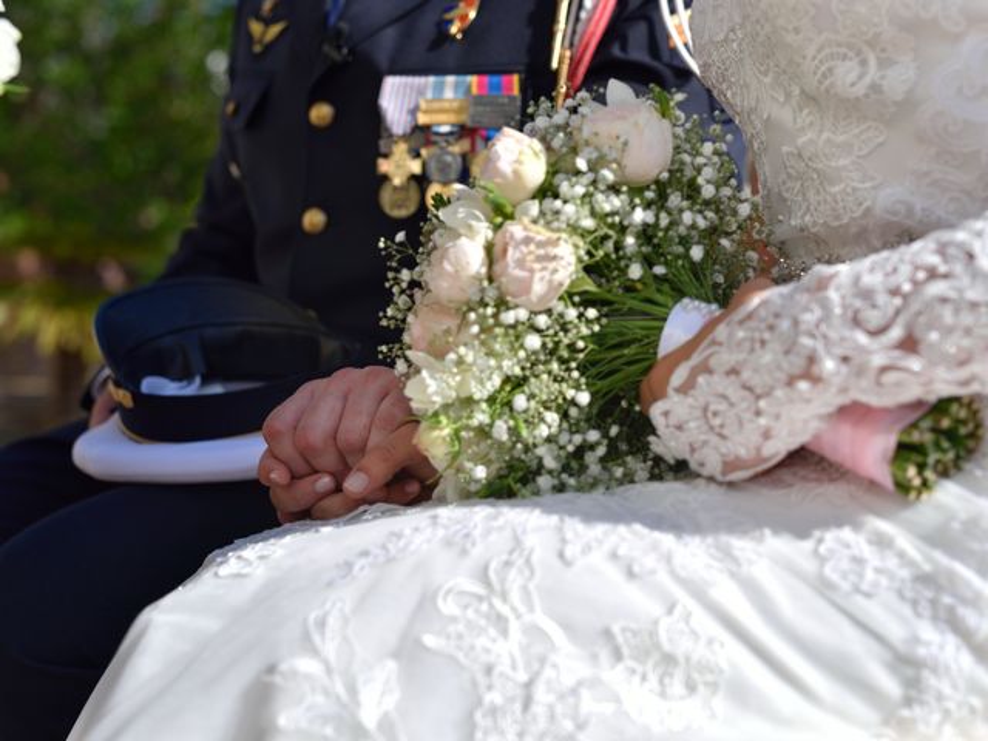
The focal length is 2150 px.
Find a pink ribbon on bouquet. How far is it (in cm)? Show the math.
Position in the image: (843, 428)
Endpoints: (670, 317), (893, 456)
Size in the image = √((893 − 670)² + (456 − 317)²) = 263 px
True size ≈ 14.9 cm
Distance from the camera = focal length × true size / size in the image = 2150 × 14.9 / 263 = 121.8 cm
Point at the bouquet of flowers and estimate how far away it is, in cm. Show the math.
Position in the image: (562, 290)
Endpoints: (442, 494), (676, 99)
Size in the image = √((676 − 442)² + (494 − 99)²) = 459 px
True size ≈ 28.2 cm
Distance from the camera = focal length × true size / size in the image = 2150 × 28.2 / 459 = 132.1 cm
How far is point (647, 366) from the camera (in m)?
1.319
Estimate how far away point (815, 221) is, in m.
1.314
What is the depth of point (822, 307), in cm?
119.8
